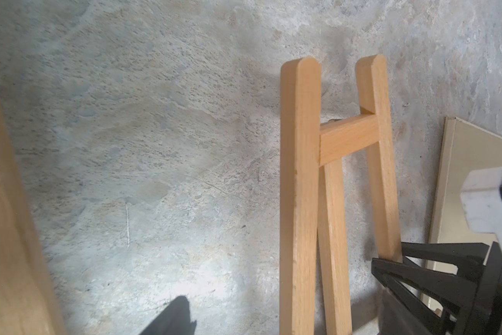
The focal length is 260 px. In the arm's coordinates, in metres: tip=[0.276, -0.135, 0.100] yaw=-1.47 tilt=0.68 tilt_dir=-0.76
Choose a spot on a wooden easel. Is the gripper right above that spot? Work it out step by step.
Wooden easel: pixel (316, 145)
Where the gripper would land: (216, 233)
Offset right in the image ≈ 0.036 m
Offset up in the image ≈ 0.054 m
Image right, in the arm's axes = (cos(yaw), sin(yaw)) = (cos(-1.47), sin(-1.47)) = (0.101, -0.995)
Image up, in the arm's axes = (-sin(yaw), cos(yaw)) = (0.995, 0.101)
Move = offset right · image right + offset up · image up = 0.036 · (0.101, -0.995) + 0.054 · (0.995, 0.101) = (0.057, -0.030) m
New position = tip + move = (0.276, -0.135) + (0.057, -0.030) = (0.333, -0.165) m
Distance to move = √(0.057² + (-0.030)²) = 0.064 m
Lined up (within 0.02 m)? 0.064 ≥ 0.02, so no
